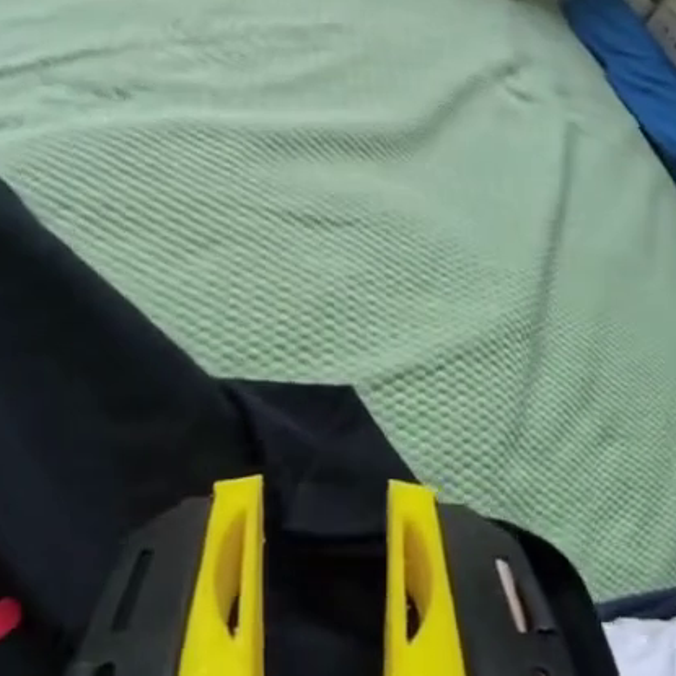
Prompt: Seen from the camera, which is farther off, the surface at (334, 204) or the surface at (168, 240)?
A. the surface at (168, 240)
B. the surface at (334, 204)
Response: B.

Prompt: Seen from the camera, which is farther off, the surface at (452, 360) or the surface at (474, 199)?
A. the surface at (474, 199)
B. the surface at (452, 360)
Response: A.

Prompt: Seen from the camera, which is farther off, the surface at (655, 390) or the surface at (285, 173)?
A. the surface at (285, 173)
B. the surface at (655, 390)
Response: B.

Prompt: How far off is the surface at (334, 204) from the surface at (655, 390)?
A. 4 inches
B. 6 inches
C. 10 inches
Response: C.

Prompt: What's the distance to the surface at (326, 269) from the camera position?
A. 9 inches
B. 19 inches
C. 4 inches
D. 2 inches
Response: A.

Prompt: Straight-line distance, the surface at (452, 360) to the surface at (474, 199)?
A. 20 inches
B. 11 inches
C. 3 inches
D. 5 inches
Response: D.

